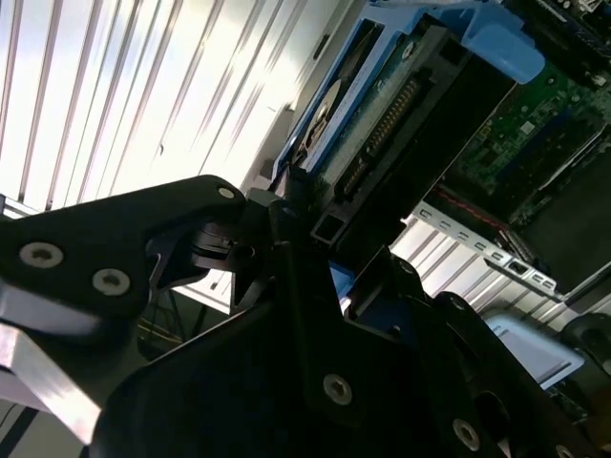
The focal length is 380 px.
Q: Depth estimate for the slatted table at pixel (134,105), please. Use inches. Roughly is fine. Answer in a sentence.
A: The estimated depth of the slatted table at pixel (134,105) from the camera is 19 in.
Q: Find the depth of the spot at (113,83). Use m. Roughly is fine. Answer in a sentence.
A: The spot at (113,83) is at a depth of 0.47 m.
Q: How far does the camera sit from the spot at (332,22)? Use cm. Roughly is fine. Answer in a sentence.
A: The estimated depth of the spot at (332,22) from the camera is 42 cm.
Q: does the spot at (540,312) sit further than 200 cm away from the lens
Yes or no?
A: no
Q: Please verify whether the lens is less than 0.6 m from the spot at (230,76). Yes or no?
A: yes
